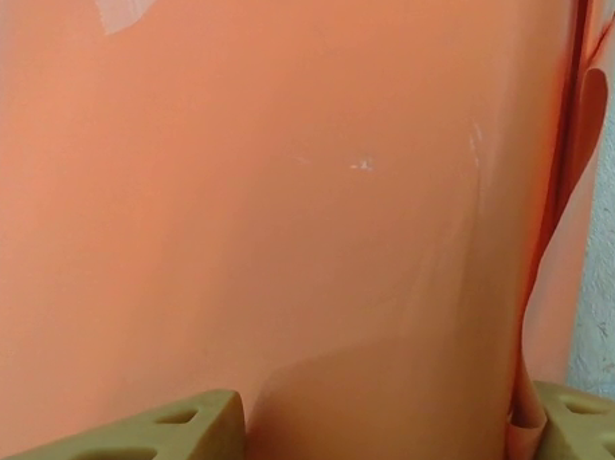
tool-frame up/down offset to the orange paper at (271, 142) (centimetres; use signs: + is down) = -4.1
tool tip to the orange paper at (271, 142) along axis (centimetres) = 2.5
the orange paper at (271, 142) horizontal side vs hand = left
